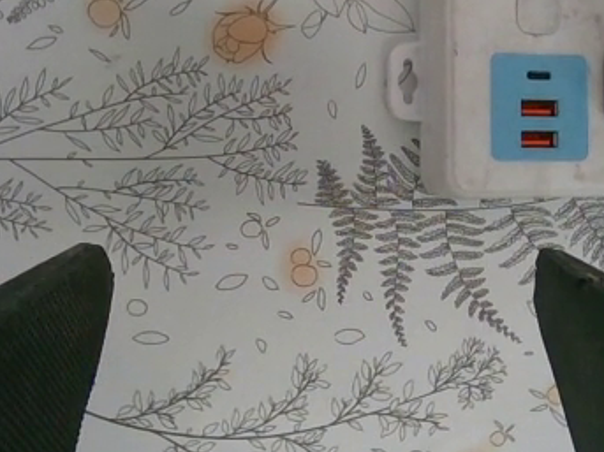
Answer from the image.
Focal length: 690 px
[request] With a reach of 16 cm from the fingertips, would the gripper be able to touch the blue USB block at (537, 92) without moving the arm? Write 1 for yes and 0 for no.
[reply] 1
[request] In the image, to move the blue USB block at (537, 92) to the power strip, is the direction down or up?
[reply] up
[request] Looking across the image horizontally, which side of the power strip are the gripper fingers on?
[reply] left
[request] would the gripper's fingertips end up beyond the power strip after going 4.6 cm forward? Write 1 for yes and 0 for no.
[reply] 0
